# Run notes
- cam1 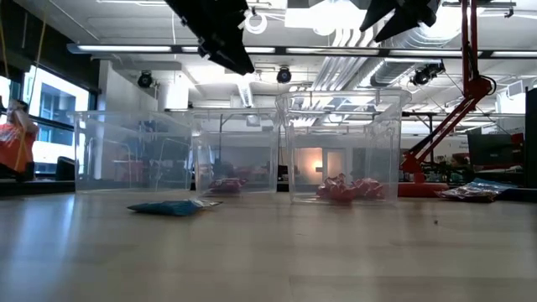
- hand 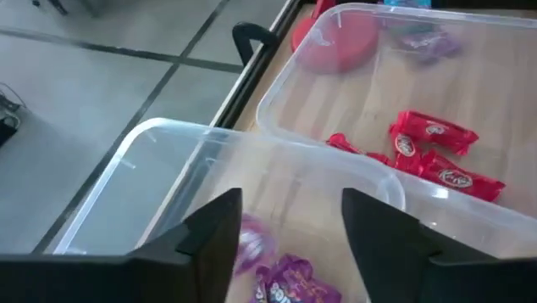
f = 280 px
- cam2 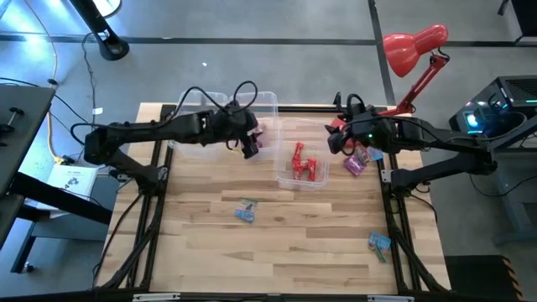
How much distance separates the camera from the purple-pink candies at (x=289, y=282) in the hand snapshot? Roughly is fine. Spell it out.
thirty centimetres
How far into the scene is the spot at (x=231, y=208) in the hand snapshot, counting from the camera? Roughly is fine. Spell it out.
nine centimetres
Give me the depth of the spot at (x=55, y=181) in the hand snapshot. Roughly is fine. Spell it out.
one hundred eighty-three centimetres
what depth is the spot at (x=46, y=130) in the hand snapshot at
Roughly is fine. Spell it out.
two hundred fifteen centimetres
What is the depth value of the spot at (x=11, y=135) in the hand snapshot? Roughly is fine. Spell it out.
two hundred twenty-five centimetres
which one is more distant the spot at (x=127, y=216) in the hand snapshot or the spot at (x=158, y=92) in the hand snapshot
the spot at (x=158, y=92) in the hand snapshot
